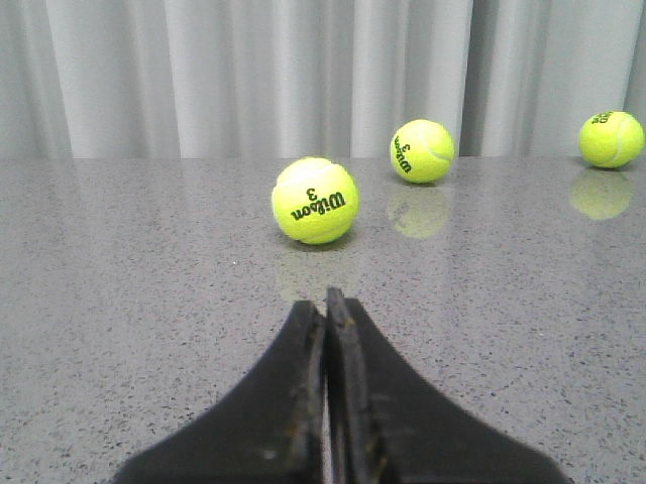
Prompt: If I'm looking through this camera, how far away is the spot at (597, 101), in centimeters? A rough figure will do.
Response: 65

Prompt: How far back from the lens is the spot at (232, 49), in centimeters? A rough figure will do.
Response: 64

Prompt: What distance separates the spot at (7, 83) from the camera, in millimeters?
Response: 653

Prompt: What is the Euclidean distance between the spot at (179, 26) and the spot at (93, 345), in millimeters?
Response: 451

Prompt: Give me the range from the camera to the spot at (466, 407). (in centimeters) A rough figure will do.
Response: 23

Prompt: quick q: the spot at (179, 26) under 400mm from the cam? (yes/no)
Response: no

